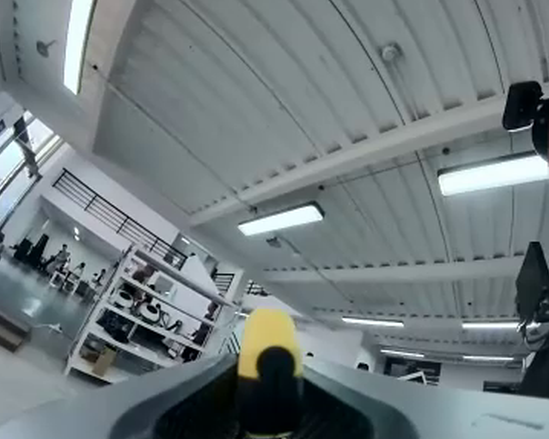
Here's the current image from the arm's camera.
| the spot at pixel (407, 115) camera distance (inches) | 57 |
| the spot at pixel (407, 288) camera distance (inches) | 131 |
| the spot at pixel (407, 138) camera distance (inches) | 56 |
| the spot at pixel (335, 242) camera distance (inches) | 121 |
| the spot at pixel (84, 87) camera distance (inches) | 81 |
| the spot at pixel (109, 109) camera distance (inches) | 87 |
